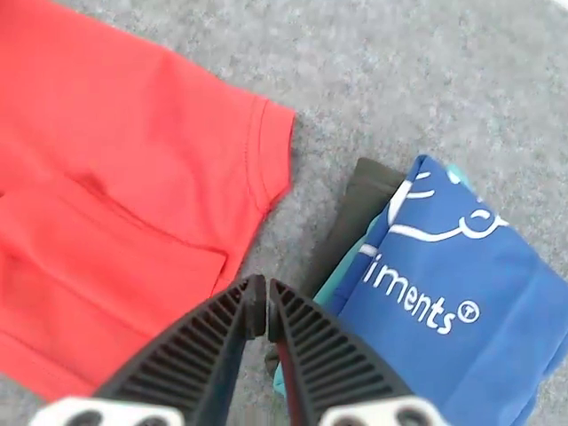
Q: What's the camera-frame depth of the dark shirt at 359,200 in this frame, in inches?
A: ~10.5 in.
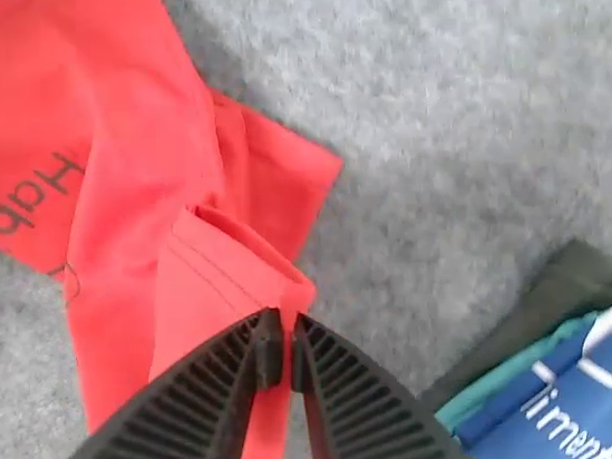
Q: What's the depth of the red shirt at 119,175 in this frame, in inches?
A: ~9.0 in.
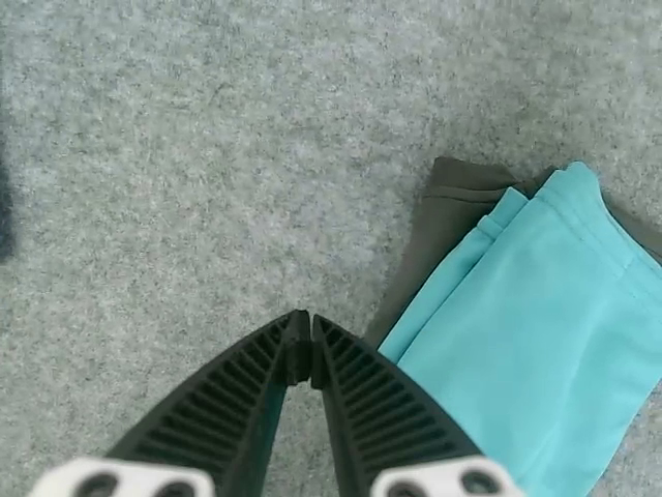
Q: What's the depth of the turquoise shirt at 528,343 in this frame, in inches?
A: ~10.2 in.
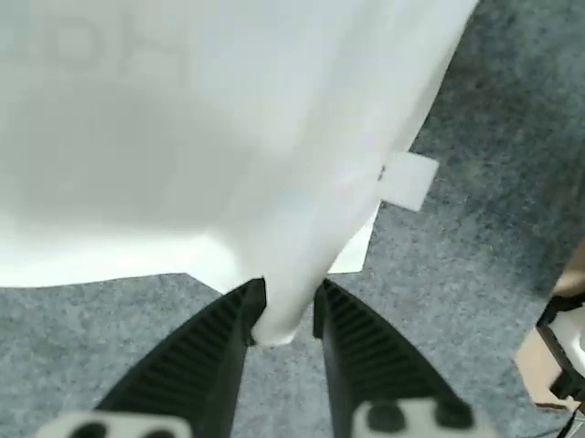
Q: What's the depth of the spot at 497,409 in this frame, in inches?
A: ~9.2 in.
